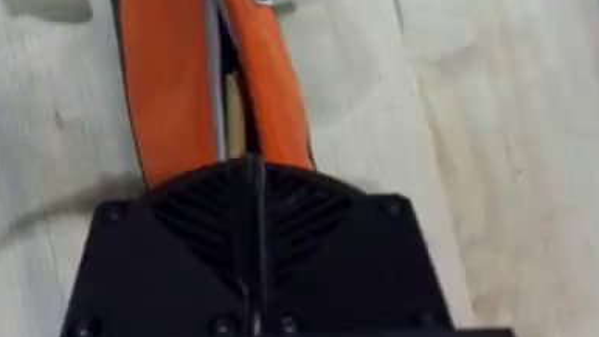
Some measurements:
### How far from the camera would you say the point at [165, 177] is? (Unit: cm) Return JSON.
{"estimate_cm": 26.2}

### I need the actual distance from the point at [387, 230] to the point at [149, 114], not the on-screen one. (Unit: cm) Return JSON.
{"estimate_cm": 15.9}

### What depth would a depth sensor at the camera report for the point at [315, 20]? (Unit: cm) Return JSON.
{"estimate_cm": 33.5}

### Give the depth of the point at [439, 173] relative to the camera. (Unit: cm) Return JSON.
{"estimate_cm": 35.7}

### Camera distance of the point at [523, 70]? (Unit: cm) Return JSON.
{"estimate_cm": 36.6}

